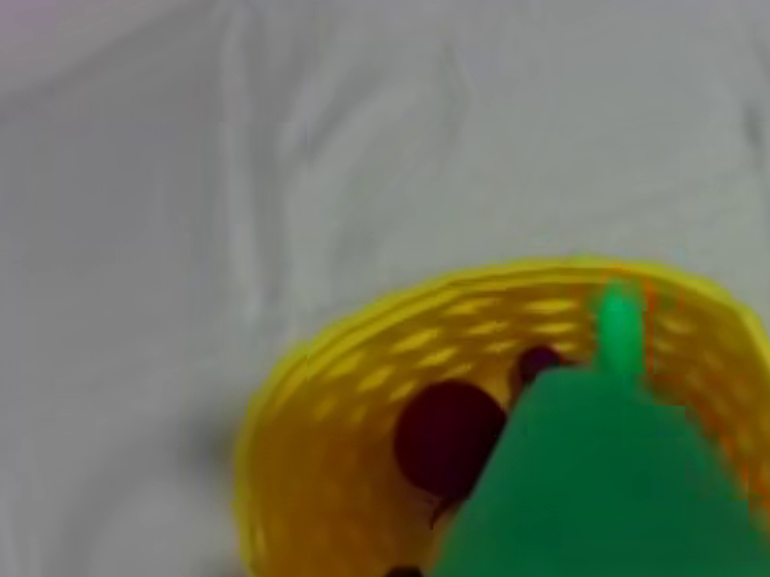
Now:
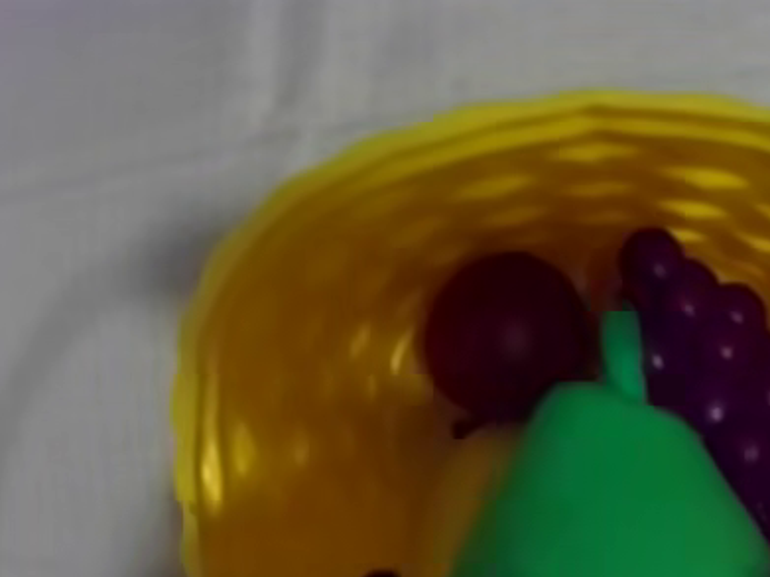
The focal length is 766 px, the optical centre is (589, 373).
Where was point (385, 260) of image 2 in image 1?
[357, 400]
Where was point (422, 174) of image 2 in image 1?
[366, 340]
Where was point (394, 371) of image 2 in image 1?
[380, 478]
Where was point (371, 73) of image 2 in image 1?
[330, 270]
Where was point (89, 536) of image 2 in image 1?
out of view
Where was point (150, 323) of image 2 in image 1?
[198, 477]
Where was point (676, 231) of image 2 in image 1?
[550, 346]
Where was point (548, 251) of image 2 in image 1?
[468, 376]
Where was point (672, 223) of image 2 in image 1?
[545, 341]
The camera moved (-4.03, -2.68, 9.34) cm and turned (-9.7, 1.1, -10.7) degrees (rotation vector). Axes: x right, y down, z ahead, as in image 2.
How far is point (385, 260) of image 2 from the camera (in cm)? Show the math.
Same point in image 1: (357, 400)
Lens distortion: too large to triangulate
Estimated depth ≈ 20.1 cm
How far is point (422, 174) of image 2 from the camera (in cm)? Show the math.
Same point in image 1: (366, 340)
Lens distortion: too large to triangulate
Estimated depth ≈ 16.5 cm
